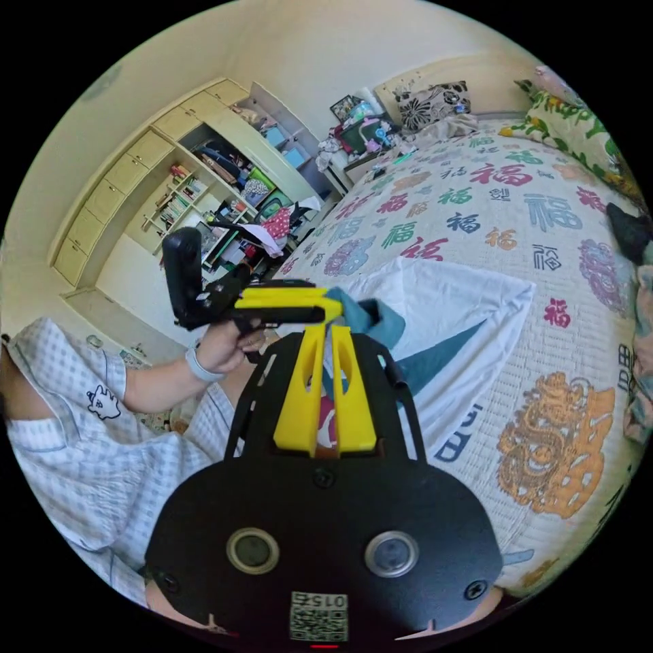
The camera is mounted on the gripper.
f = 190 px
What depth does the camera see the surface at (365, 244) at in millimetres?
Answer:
502 mm
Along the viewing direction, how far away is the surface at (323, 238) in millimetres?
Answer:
743 mm
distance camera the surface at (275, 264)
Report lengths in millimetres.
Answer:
2463 mm
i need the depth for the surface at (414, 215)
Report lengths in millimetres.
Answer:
427 mm
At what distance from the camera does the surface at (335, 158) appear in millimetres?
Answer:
1412 mm
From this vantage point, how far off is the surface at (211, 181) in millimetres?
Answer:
1565 mm
